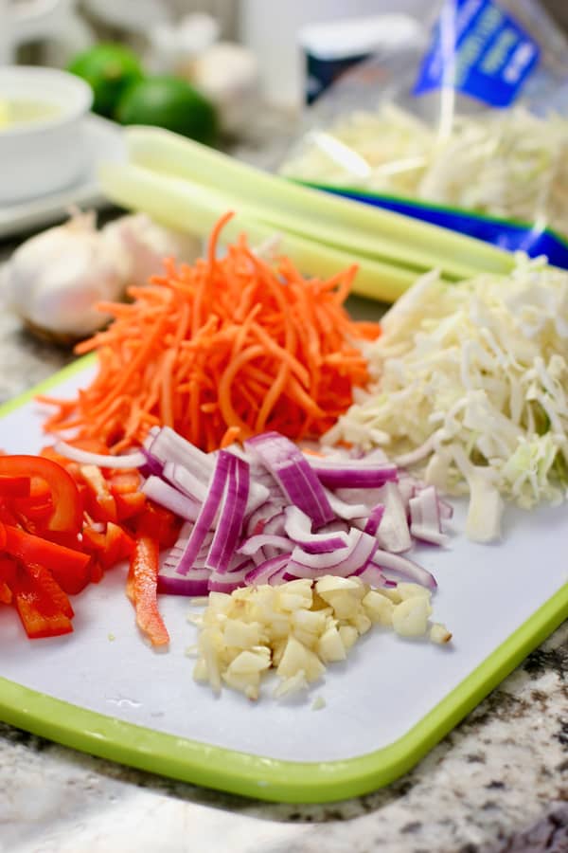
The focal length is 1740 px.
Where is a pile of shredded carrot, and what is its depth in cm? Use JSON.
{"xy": [221, 355], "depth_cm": 66.7}
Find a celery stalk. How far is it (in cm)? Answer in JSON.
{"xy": [318, 209], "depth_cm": 76.7}
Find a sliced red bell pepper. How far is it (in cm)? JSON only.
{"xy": [147, 589], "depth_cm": 58.8}
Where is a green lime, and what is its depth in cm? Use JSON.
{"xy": [169, 108], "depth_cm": 93.6}
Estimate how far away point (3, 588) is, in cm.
57.9
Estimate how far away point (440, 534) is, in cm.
61.8
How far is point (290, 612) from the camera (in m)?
0.56
